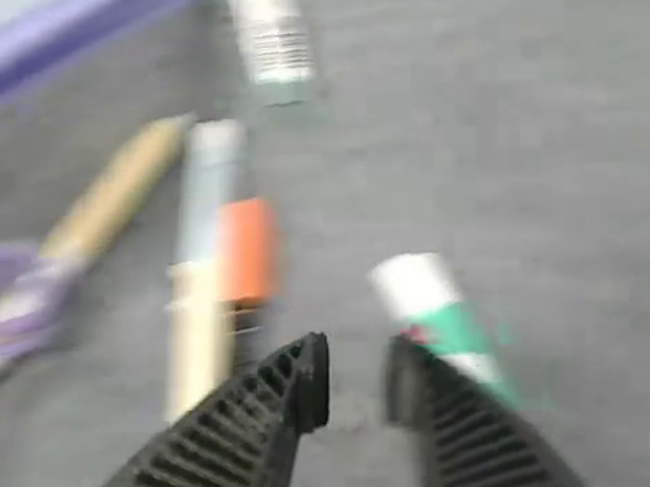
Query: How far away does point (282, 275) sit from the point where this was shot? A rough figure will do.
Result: About 24 cm
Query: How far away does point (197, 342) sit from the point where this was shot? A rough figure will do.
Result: About 22 cm
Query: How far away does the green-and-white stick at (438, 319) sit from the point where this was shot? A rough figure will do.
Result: About 23 cm
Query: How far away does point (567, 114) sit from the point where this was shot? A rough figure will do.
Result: About 28 cm
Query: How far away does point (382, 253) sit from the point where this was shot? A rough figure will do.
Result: About 24 cm
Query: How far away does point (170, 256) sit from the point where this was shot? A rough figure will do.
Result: About 24 cm
